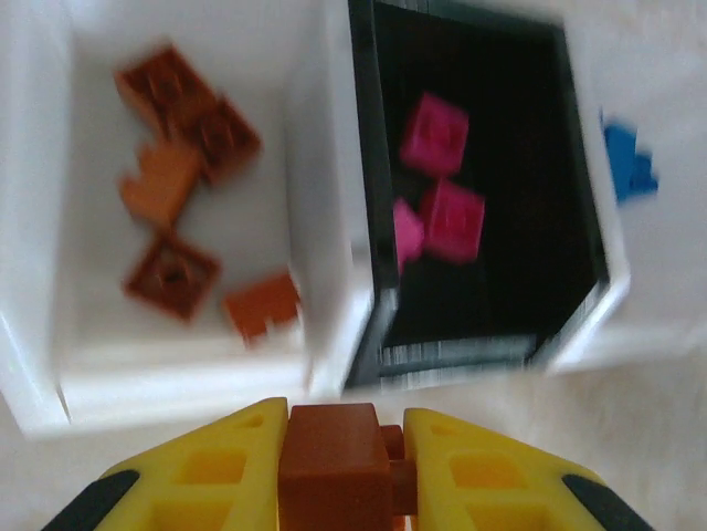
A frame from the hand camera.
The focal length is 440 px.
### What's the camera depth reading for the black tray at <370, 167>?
roughly 16.7cm

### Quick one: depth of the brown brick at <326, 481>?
roughly 7.1cm

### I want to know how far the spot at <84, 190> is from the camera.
roughly 20.1cm

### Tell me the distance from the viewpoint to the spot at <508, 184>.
roughly 25.0cm

